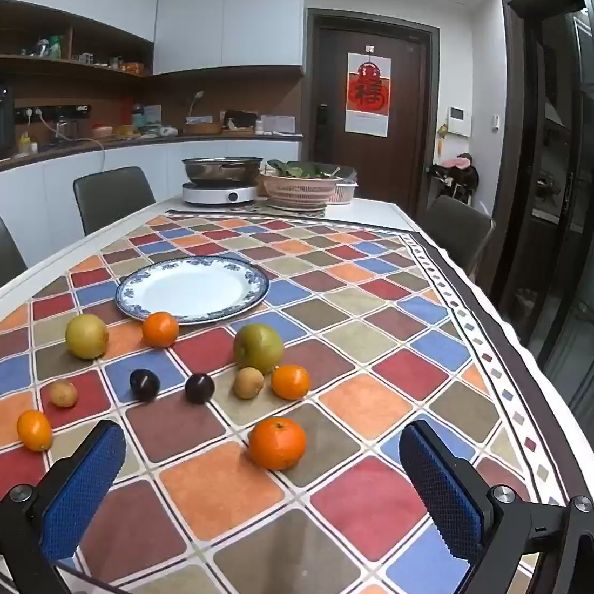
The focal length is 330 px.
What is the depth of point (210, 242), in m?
0.67
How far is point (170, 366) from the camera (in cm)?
32.6
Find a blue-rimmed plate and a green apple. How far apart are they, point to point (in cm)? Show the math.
Blue-rimmed plate: pixel (198, 289), depth ≈ 47.3 cm
Green apple: pixel (258, 347), depth ≈ 29.8 cm
Difference across the image ≈ 11.3 cm
Depth difference = 47.3 - 29.8 = 17.5 cm
Total distance = √(difference across the image² + depth difference²) = √(11.3² + 17.5²) = 20.8 cm
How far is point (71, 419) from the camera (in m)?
0.25
